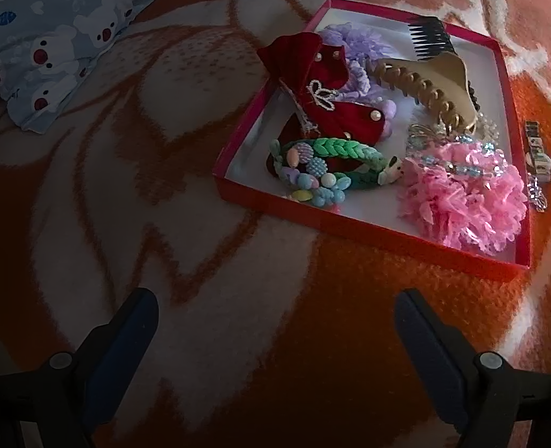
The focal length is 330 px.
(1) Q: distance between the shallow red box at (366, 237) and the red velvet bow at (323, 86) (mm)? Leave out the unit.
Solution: 120
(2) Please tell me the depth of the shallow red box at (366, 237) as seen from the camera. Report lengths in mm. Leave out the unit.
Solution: 193
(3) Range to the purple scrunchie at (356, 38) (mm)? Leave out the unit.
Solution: 275
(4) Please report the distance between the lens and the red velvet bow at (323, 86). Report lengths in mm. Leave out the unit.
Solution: 233
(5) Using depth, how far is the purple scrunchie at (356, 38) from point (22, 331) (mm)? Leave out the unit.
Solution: 400
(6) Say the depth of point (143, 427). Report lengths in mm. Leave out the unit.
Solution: 170
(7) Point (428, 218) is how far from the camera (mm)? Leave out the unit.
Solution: 182
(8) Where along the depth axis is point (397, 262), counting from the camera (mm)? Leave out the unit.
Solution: 194
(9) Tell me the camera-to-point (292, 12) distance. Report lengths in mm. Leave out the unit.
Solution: 357
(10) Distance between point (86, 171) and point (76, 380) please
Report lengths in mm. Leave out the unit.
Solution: 237
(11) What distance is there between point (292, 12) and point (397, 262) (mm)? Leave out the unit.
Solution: 338
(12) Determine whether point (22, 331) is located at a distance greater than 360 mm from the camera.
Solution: No
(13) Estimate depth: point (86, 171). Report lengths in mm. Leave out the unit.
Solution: 252
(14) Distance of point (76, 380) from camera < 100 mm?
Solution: Yes
